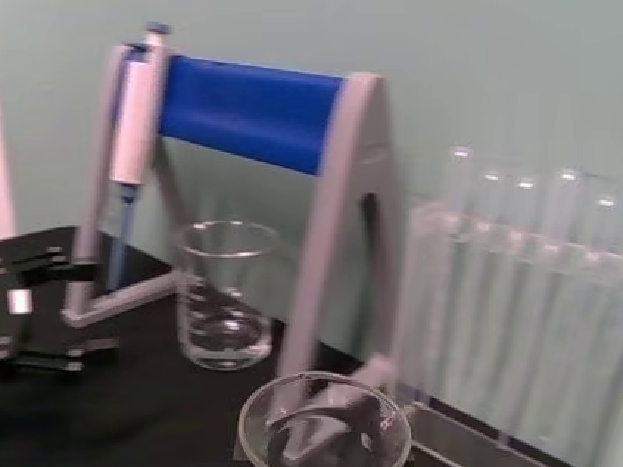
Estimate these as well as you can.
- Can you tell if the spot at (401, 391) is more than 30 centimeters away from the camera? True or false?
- True.
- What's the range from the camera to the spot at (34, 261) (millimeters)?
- 400 millimeters.
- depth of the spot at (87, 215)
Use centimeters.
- 57.2 centimeters.
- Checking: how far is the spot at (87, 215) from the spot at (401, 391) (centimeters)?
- 34.6 centimeters.
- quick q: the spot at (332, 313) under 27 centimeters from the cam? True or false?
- False.
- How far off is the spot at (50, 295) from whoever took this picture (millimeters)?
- 640 millimeters.
